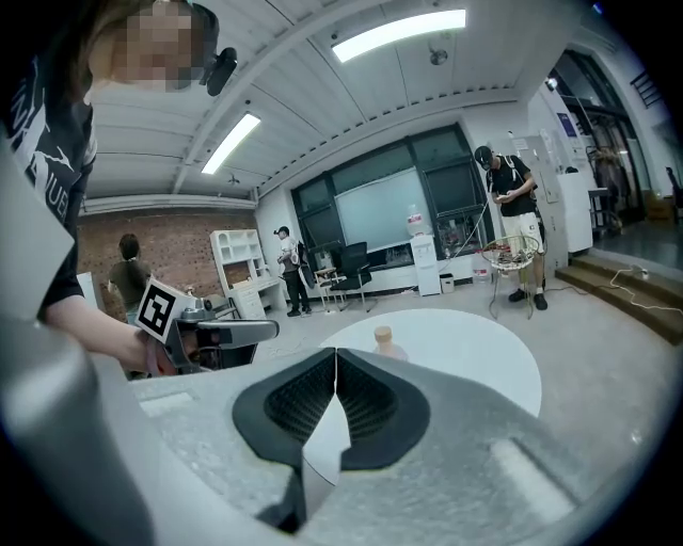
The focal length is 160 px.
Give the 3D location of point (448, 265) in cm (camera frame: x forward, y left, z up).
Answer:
(210.8, -160.5, 4.6)

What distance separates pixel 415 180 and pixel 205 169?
10.390 feet

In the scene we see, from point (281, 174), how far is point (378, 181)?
196.7 cm

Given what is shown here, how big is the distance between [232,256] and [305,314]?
1.79 meters

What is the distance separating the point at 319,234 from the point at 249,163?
190.7cm

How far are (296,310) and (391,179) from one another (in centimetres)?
284.8

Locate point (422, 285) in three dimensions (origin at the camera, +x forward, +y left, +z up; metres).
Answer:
(2.082, -1.141, -0.238)

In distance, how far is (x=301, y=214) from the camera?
11.049ft

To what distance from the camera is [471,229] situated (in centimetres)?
212.8

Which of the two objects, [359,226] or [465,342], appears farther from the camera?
[359,226]

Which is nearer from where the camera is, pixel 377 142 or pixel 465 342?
pixel 465 342

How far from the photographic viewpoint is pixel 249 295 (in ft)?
8.53

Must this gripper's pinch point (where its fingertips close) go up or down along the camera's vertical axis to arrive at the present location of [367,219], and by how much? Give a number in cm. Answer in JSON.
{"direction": "up", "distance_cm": 95.4}

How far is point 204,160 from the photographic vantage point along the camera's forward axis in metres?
1.76

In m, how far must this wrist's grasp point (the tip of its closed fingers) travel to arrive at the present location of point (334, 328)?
1.90

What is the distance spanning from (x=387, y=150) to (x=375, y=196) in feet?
2.90

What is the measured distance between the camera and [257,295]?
9.003ft

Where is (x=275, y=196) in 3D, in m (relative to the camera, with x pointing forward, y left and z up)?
(3.234, 1.399, 1.569)

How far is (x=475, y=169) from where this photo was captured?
70.74 inches

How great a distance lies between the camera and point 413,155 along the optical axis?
2.24 meters

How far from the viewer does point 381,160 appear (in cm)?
253.9

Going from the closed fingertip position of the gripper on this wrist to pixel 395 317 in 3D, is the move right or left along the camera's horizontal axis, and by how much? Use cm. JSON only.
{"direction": "right", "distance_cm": 18.5}

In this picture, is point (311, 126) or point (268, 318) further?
point (268, 318)

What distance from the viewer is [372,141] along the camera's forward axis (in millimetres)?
2248

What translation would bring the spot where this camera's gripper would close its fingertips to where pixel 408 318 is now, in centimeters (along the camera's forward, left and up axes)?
(35.6, -21.8, -10.2)

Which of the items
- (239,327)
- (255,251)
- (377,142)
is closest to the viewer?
(239,327)

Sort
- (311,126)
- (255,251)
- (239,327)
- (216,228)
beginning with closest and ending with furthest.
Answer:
(239,327) → (311,126) → (216,228) → (255,251)
